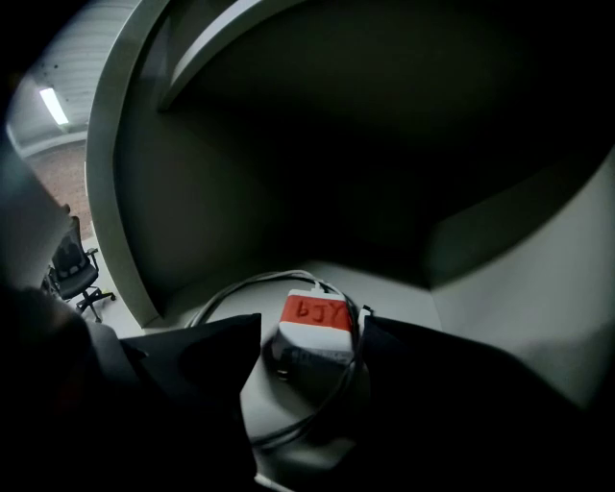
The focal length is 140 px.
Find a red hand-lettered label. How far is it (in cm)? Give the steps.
Location: (300, 309)
Edges: (284, 307), (349, 316)
Size in pixels = √((349 - 284)² + (316 - 307)²) = 66 px
Physical size ≈ 3.7 cm
Distance = focal length × physical size / size in pixels = 140 × 3.7 / 66 = 7.8 cm
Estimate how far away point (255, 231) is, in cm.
22.0
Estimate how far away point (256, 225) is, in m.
0.218
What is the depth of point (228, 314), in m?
0.123
